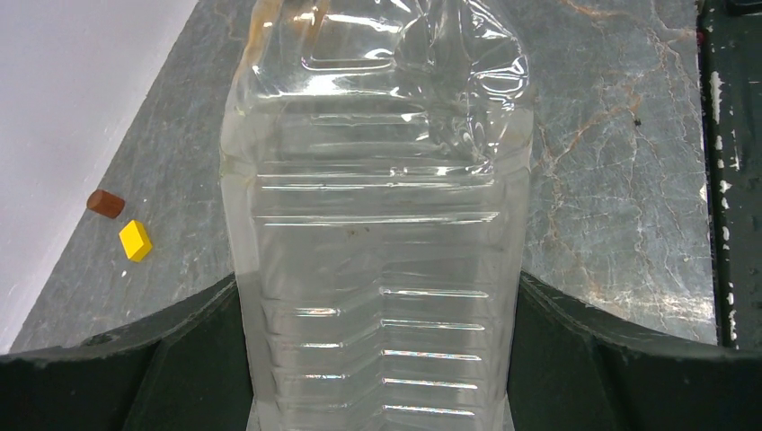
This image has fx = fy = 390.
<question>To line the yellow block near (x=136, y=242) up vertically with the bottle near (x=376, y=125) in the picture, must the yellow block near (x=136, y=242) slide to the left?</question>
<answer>no</answer>
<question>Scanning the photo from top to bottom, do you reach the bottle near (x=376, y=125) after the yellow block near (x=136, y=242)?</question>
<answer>no</answer>
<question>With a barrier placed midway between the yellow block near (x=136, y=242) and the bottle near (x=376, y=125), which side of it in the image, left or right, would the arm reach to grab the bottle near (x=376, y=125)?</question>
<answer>right</answer>
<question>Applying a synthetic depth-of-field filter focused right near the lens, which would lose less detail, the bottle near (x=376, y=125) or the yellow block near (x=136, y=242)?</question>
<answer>the bottle</answer>
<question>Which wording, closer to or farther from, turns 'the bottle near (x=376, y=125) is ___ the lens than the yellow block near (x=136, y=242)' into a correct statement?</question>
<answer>closer to</answer>
